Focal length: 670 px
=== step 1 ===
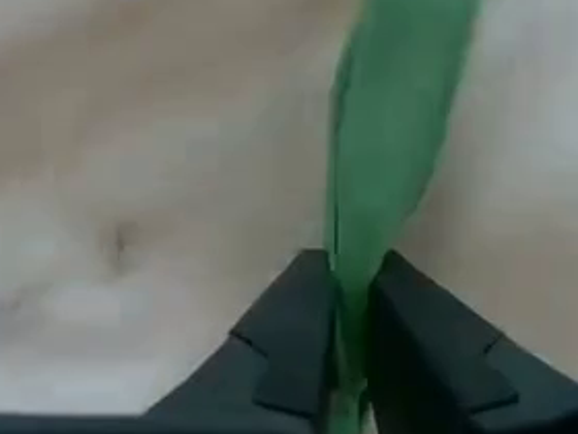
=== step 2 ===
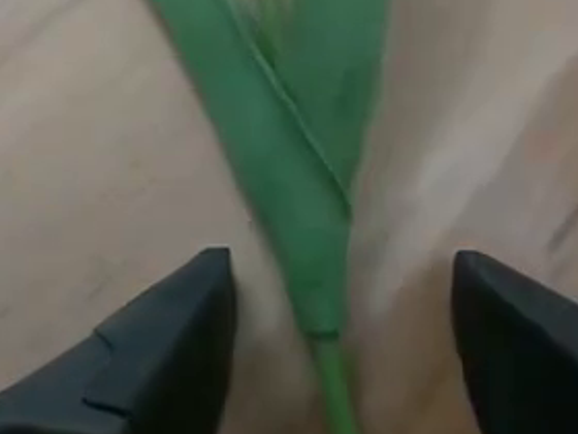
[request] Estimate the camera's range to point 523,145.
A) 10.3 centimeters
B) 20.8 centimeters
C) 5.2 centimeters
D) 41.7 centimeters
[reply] A)
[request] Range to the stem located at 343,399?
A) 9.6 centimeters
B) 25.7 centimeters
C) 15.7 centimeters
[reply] A)
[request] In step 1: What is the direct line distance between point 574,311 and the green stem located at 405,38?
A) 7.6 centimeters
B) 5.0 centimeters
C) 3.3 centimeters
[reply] B)
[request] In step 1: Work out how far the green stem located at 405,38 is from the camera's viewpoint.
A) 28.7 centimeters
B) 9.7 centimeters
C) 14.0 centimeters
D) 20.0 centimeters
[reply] B)
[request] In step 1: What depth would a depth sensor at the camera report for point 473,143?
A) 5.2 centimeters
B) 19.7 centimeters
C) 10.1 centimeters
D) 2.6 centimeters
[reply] C)
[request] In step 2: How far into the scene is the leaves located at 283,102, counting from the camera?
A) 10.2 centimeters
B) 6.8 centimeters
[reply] A)
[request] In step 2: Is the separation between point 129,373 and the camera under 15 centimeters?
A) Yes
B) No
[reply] A)
